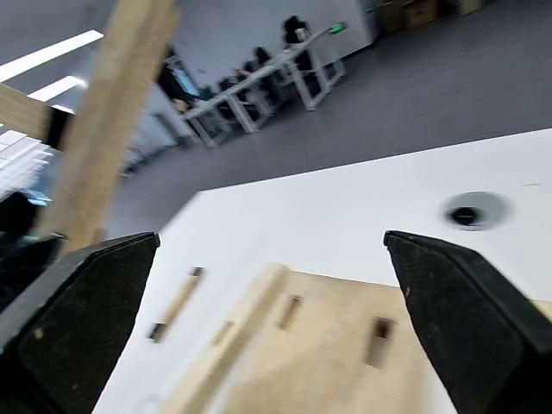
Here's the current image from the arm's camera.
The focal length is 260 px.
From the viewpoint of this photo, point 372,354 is 20 centimeters away.
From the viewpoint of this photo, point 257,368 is 23 centimeters away.
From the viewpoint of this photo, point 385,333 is 21 centimeters away.
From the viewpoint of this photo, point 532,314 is 5 centimeters away.
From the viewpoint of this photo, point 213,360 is 27 centimeters away.
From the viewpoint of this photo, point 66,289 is 6 centimeters away.
